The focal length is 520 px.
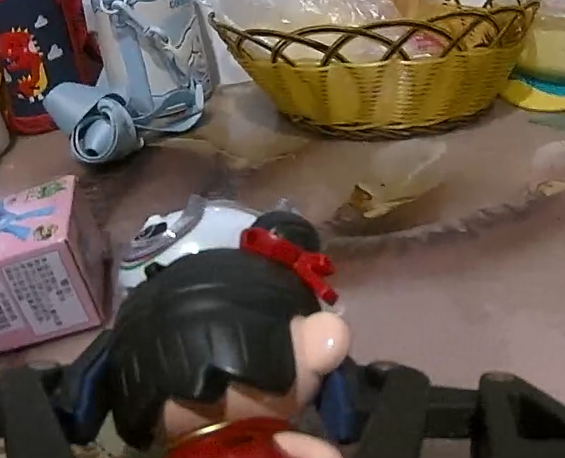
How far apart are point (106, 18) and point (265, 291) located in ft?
1.210

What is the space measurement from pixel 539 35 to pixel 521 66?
0.038 metres

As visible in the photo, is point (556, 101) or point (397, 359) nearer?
point (397, 359)

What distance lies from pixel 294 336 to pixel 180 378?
2.5 cm

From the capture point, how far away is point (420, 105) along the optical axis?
1.019 feet

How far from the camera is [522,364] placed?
16.6 centimetres

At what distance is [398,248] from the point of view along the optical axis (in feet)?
0.761

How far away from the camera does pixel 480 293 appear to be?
0.653 ft

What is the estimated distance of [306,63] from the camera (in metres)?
0.296

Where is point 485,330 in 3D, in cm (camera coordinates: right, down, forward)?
(7.5, 3.7, 18.2)

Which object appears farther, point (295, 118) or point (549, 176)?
point (295, 118)

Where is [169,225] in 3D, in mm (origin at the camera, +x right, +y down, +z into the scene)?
(-40, -1, 185)

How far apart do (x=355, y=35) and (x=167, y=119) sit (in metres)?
0.171

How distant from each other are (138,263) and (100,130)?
20.1cm

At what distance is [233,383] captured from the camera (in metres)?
0.099

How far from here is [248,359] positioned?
100 mm

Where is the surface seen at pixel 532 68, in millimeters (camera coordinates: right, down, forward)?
(205, -126, 381)

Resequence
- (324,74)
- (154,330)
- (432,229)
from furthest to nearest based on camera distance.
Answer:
(324,74)
(432,229)
(154,330)

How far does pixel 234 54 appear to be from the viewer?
341 millimetres

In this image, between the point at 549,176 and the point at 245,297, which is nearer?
the point at 245,297

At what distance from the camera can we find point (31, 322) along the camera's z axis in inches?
7.40

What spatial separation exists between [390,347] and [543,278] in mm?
74

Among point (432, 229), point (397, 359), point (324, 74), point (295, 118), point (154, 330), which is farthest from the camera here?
point (295, 118)
